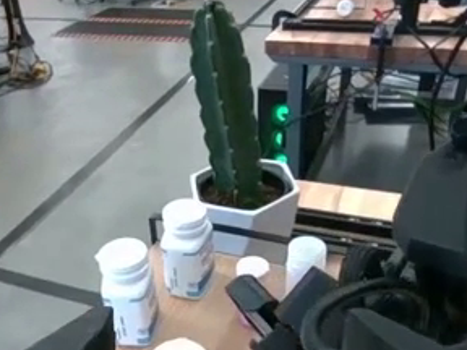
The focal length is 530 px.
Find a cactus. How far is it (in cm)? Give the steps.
Location: (219, 67)
Opposite edges: (202, 107), (253, 100)
Span in the image = sqrt((253 - 202)^2 + (107 - 100)^2) = 51 px
Actual span: about 6.0 cm
Distance from the camera = focal length * actual span / span in the image = 530 * 6.0 / 51 = 62.4 cm
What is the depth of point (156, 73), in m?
4.015
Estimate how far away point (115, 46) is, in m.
4.656
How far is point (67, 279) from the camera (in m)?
2.097
